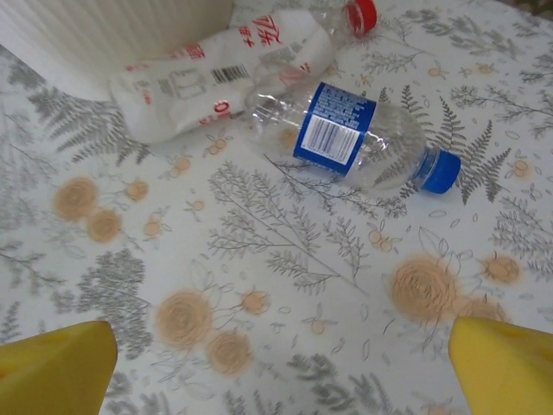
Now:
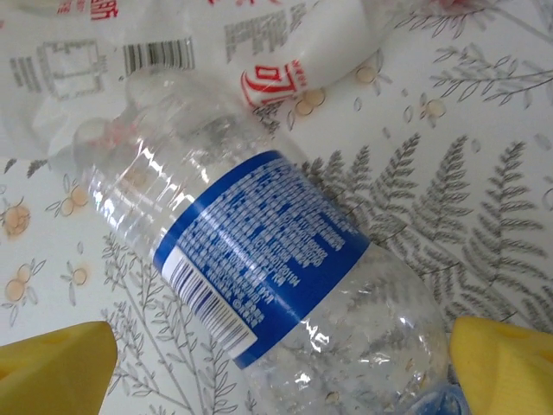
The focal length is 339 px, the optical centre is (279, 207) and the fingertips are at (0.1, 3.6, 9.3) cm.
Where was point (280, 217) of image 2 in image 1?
[342, 100]
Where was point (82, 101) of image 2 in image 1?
[196, 98]
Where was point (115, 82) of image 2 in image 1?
[212, 87]
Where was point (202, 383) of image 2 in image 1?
[297, 229]
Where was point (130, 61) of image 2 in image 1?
[216, 77]
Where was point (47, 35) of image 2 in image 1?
[171, 68]
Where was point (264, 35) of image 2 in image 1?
[281, 57]
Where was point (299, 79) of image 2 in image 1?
[308, 71]
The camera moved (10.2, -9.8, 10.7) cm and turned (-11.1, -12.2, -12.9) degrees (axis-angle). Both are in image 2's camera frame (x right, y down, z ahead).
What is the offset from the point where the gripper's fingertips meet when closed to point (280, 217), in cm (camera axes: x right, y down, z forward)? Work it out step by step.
Same point in image 1: (342, 100)
Lens distortion: small
Without the rotation = (342, 100) rotated by (11.1, 12.2, 12.9) degrees = (465, 40)
Disparity in x = 465 - 280 = 185 px
Pixels from centre = 465 - 279 = 186 px
Depth = (focal length * move right - pixels from centre * move ahead) / disparity = (339 * 10.2 - 186 * 10.7) / 185 = (3457.8 - 1990.2) / 185 = 1467.6 / 185 = 7.9 cm
Right of the camera = (x - centre x) * depth / focal length = (280 - 279) * 7.9 / 339 = 0.0 cm
Down from the camera = (y - centre y) * depth / focal length = (217 - 207) * 7.9 / 339 = 0.2 cm
From the fingertips = (right, down, depth) - fingertips = (0.0, 0.2, 7.9) - (0.1, 3.6, 9.3) = (-0.1, -3.4, -1.4) cm
Is that point where the fingertips would close? no
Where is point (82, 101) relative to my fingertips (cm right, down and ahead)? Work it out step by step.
Same point in image 1: (196, 98)
Lens distortion: small
Without the rotation = (196, 98) rotated by (11.1, 12.2, 12.9) degrees = (301, 14)
Disparity in x = 301 - 82 = 219 px
Pixels from centre = 301 - 279 = 22 px
Depth = (focal length * move right - pixels from centre * move ahead) / disparity = (339 * 10.2 - 22 * 10.7) / 219 = (3457.8 - 235.4) / 219 = 3222.4 / 219 = 14.7 cm
Right of the camera = (x - centre x) * depth / focal length = (82 - 279) * 14.7 / 339 = -8.5 cm
Down from the camera = (y - centre y) * depth / focal length = (101 - 207) * 14.7 / 339 = -4.6 cm
From the fingertips = (right, down, depth) - fingertips = (-8.5, -4.6, 14.7) - (0.1, 3.6, 9.3) = (-8.6, -8.2, 5.4) cm
Is that point where the fingertips would close? no
